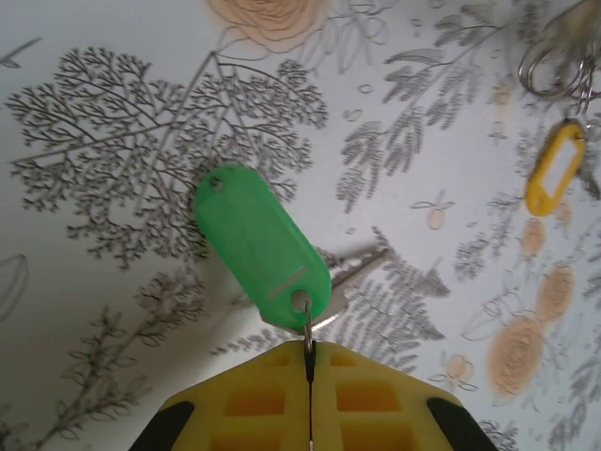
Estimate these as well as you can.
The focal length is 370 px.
Is the separation between the green-headed key at pixel (261,246) and the camera under 180 millimetres?
[1] Yes
[2] No
Answer: [1] Yes
Is the separation between the yellow tag at pixel (554,169) and the camera under 130 millimetres?
[1] Yes
[2] No
Answer: [2] No
Is the separation between the metal blade at pixel (354,272) and the camera under 90 millimetres?
[1] Yes
[2] No
Answer: [2] No
